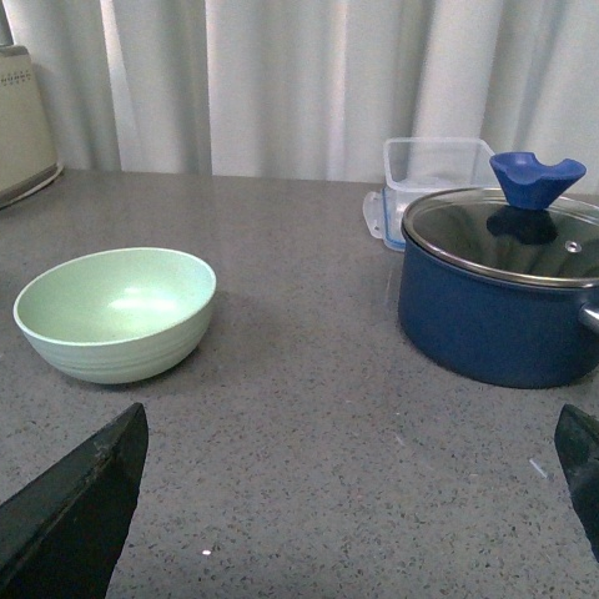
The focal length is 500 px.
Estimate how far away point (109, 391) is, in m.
0.345
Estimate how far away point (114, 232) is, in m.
0.589
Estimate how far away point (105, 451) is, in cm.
8.2
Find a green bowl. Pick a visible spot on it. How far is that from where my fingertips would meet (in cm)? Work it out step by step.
Where the fingertips would meet: at (340, 417), depth ≈ 10.0 cm
Green bowl: at (116, 315), depth ≈ 40.4 cm
Forward = object depth - fingertip depth = 40.4 - 10.0 = 30.4 cm
Right of the fingertips ≈ -15.8 cm
Down from the fingertips ≈ -1.5 cm
Distance = √(forward² + right² + down²) = √(30.4² + (-15.8)² + (-1.5)²) = 34.3 cm
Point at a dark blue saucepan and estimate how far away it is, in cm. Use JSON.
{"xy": [516, 281], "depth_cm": 30.2}
